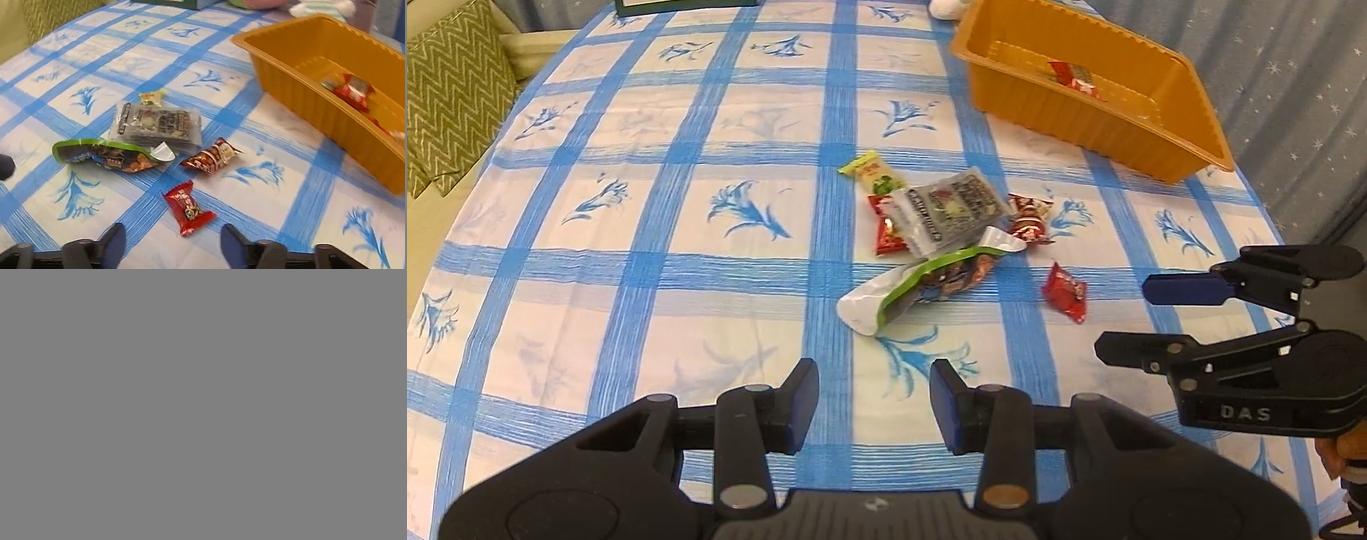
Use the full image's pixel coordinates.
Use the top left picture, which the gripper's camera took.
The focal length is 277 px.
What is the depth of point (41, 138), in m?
0.301
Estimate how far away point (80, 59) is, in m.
0.424
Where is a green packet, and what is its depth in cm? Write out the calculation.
Position in the image: (106, 155)
Opposite edges: (106, 168), (110, 140)
Size in the image = √((110 - 106)² + (168 - 140)²) = 28 px
True size ≈ 2.6 cm
Distance from the camera = focal length × true size / size in the image = 277 × 2.6 / 28 = 25.7 cm
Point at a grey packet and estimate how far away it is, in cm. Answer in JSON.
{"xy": [159, 126], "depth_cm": 25.1}
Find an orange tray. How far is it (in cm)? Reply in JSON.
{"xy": [339, 126], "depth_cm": 23.3}
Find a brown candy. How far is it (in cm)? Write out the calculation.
Position in the image: (212, 155)
Opposite edges: (205, 148), (218, 169)
Size in the image = √((218 - 205)² + (169 - 148)²) = 25 px
True size ≈ 2.2 cm
Distance from the camera = focal length × true size / size in the image = 277 × 2.2 / 25 = 24.4 cm
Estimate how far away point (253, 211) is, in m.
0.219
